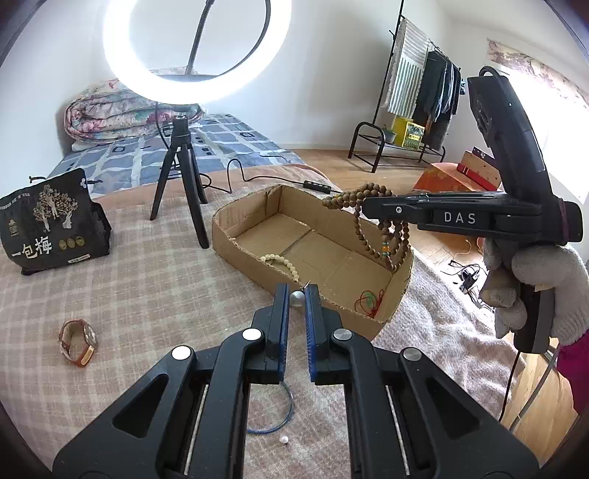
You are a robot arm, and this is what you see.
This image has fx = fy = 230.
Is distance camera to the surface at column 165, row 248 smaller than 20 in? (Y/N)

Y.

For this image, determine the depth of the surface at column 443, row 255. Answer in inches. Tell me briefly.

Looks like 40.2 in.

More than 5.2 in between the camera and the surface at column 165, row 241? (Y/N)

Y.

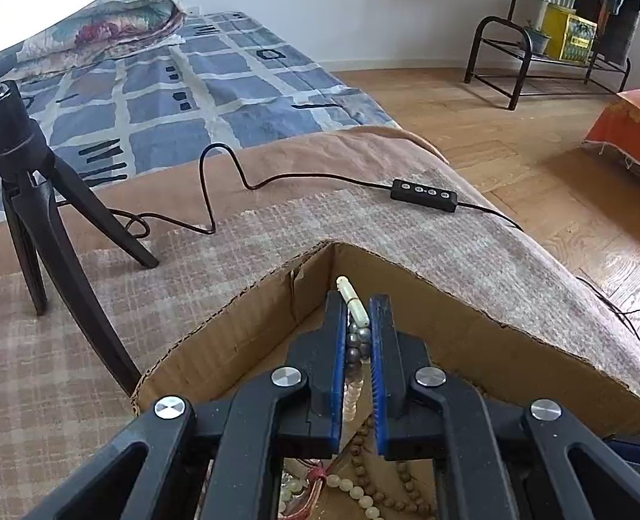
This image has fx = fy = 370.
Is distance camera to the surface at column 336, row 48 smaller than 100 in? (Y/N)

Y.

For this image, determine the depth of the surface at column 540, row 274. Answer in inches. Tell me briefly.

Looks like 11.9 in.

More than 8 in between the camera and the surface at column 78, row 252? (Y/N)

Y.

